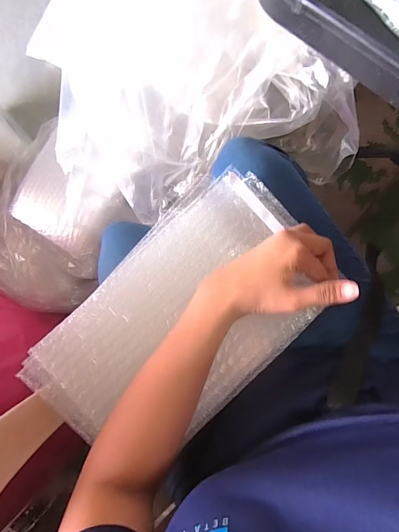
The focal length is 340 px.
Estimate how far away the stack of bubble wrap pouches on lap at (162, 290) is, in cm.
38.2
